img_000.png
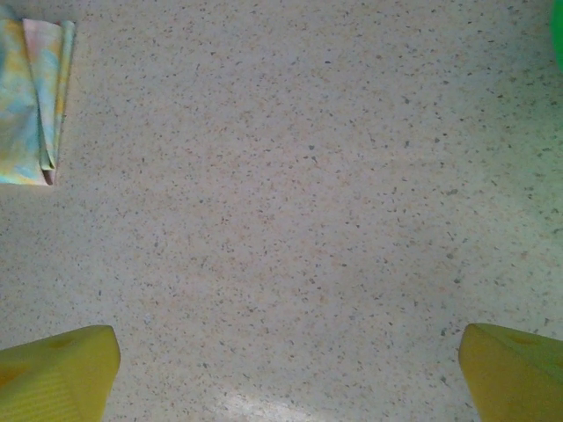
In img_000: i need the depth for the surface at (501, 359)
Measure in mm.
77 mm
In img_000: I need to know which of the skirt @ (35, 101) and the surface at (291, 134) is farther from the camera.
the skirt @ (35, 101)
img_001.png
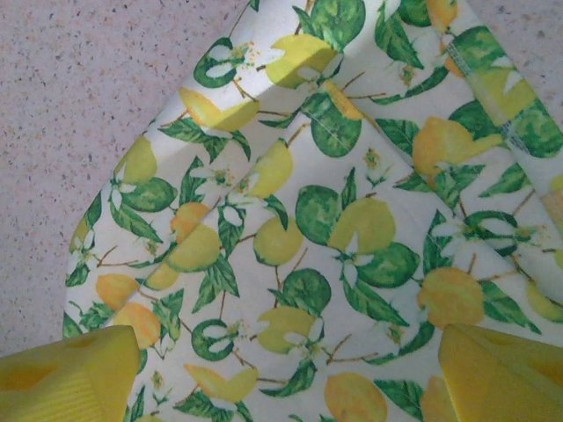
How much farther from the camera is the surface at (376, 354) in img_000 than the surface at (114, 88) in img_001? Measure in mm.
55 mm
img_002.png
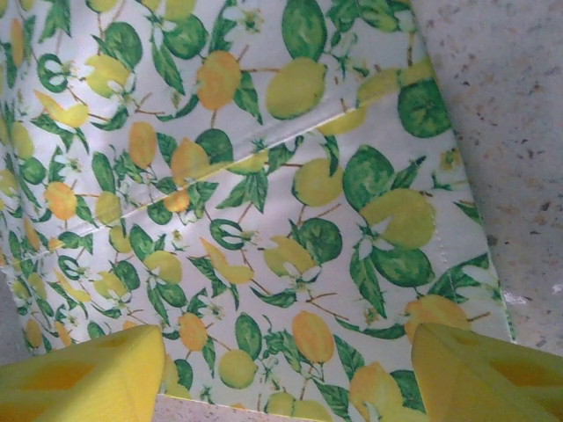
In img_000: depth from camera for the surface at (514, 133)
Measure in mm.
226 mm
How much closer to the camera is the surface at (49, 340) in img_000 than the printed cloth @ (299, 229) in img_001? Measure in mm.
56 mm
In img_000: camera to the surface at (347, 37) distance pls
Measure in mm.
269 mm
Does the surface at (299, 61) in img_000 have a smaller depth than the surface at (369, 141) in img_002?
no
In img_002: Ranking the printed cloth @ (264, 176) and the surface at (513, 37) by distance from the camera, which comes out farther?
the printed cloth @ (264, 176)
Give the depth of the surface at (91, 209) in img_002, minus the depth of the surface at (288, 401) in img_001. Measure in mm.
63 mm
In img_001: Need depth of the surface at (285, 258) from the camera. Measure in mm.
139 mm
